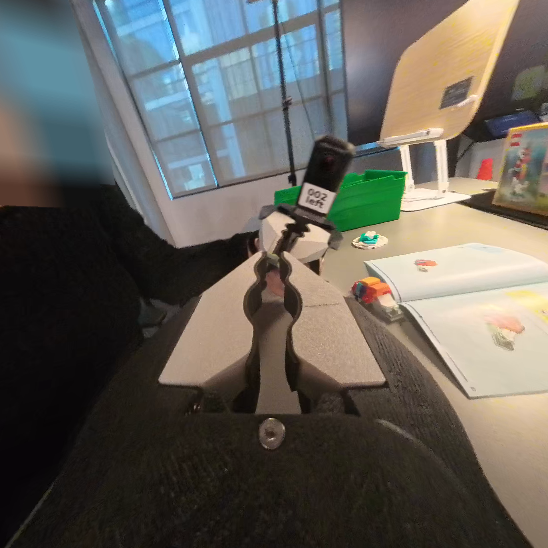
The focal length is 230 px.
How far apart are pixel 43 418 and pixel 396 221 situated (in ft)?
2.108

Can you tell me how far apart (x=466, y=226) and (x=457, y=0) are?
1.559 metres

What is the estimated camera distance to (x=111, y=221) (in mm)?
354

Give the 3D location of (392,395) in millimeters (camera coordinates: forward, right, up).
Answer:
(61, 32, -32)

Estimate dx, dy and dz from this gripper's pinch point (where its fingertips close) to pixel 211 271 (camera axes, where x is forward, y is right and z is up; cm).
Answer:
(24.6, -10.8, -0.8)

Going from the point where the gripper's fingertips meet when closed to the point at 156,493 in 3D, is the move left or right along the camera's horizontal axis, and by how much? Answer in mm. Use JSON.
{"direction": "left", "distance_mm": 21}

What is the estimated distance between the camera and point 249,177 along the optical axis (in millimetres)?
3046

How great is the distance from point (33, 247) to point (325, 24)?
3323 millimetres

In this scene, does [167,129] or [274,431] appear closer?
[274,431]

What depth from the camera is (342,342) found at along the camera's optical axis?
0.249ft

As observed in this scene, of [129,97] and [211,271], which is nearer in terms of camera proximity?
[211,271]

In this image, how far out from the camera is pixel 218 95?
105.69 inches

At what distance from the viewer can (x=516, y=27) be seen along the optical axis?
114.8cm

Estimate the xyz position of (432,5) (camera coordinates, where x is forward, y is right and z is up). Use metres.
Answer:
(1.160, 0.800, 1.356)

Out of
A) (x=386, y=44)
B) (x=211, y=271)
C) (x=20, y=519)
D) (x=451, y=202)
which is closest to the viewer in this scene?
(x=20, y=519)

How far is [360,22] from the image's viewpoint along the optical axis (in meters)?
1.223

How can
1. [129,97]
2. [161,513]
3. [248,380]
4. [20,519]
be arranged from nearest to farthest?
[161,513], [248,380], [20,519], [129,97]

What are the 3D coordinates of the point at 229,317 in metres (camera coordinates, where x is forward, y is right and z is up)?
(0.086, -0.017, -0.016)

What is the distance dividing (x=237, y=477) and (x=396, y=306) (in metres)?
0.258

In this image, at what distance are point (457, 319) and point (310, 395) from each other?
0.220m

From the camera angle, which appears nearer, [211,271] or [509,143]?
[211,271]

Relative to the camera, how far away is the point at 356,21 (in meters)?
1.223

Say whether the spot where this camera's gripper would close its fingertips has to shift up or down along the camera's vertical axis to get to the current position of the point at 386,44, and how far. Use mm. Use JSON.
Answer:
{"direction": "up", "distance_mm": 1230}

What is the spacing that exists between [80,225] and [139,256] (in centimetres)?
10.3

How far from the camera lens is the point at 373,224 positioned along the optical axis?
1.786ft

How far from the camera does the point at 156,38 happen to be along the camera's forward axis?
2.511 metres

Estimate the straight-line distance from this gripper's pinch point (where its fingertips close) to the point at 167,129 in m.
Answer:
3.549
